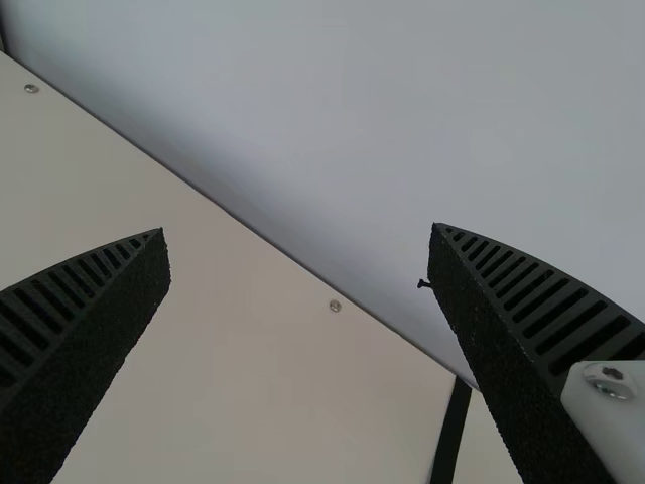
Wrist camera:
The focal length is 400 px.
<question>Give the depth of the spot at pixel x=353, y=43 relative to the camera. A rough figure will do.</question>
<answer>Its depth is about 34 centimetres.</answer>
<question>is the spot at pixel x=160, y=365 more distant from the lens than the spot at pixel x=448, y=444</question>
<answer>No.</answer>
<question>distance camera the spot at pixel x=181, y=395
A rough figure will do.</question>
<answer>Its depth is about 34 centimetres.</answer>
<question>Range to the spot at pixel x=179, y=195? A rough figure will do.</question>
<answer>46 centimetres or so.</answer>
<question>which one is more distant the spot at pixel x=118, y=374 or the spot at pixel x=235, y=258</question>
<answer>My answer is the spot at pixel x=235, y=258.</answer>
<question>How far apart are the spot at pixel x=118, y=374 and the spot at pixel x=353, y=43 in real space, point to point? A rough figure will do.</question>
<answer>I get 35 centimetres.</answer>
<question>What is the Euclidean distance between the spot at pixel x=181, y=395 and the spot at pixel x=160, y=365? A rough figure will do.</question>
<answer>3 centimetres or so.</answer>
